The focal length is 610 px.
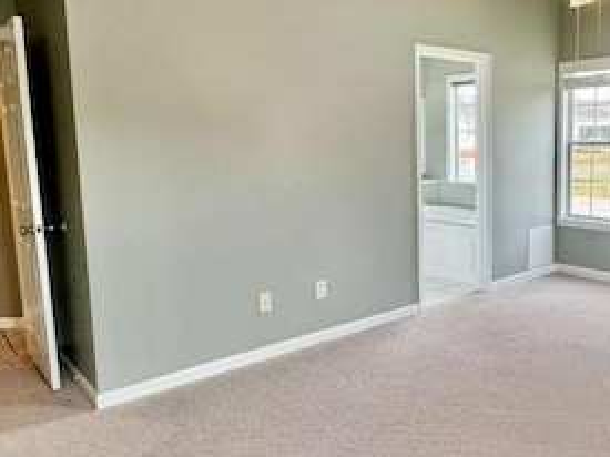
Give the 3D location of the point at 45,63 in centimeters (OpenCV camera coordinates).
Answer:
(-136, -92, 376)

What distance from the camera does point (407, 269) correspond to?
4656 millimetres

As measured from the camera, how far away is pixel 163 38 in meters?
3.53

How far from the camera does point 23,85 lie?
354 centimetres

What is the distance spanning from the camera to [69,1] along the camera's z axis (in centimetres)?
329

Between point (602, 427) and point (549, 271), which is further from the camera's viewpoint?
point (549, 271)

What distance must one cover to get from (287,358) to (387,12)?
8.06 feet

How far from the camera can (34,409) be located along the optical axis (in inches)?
145

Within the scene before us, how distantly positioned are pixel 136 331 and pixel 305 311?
1073 mm

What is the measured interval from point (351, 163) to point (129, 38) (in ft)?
5.14

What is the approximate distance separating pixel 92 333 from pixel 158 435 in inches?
27.6

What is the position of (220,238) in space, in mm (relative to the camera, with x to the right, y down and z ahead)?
(-448, 55, 3846)

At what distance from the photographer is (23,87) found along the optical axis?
3544 mm

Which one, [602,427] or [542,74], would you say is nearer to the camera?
[602,427]

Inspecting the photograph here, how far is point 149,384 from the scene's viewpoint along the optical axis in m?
3.70

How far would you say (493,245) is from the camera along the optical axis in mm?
5220

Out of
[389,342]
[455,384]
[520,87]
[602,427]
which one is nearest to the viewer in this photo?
[602,427]

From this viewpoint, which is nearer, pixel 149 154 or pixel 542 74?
pixel 149 154

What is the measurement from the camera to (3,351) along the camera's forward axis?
188 inches

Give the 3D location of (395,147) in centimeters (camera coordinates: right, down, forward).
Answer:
(70, -60, 444)

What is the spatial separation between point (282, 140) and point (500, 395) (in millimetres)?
2036

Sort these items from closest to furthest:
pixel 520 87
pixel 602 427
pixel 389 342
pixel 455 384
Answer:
pixel 602 427 → pixel 455 384 → pixel 389 342 → pixel 520 87

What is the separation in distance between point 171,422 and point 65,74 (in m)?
1.84
